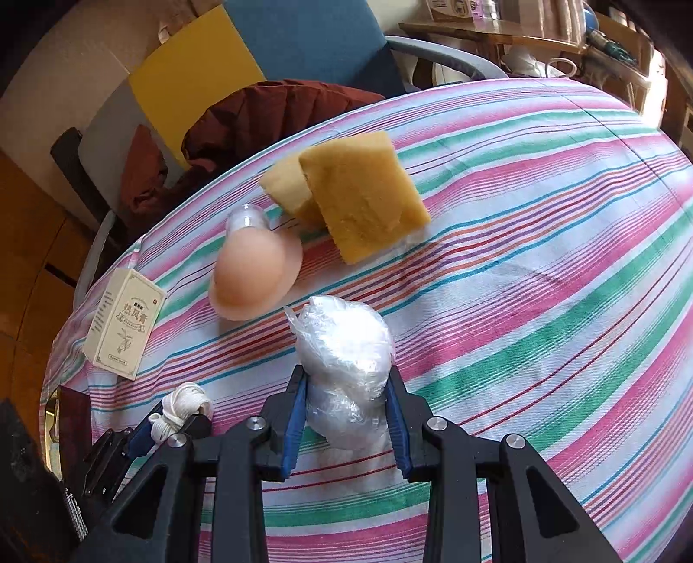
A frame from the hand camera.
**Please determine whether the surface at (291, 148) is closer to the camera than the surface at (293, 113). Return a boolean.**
true

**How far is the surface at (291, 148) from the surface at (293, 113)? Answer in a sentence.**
Taking depth into account, the surface at (291, 148) and the surface at (293, 113) are 6.4in apart.

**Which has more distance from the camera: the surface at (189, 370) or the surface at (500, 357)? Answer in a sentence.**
Seen from the camera, of the surface at (500, 357) and the surface at (189, 370) the further one is the surface at (189, 370).

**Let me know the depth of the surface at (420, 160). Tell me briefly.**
The depth of the surface at (420, 160) is 7.5in.

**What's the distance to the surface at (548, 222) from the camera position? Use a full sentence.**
The camera's distance to the surface at (548, 222) comes out to 5.2in.

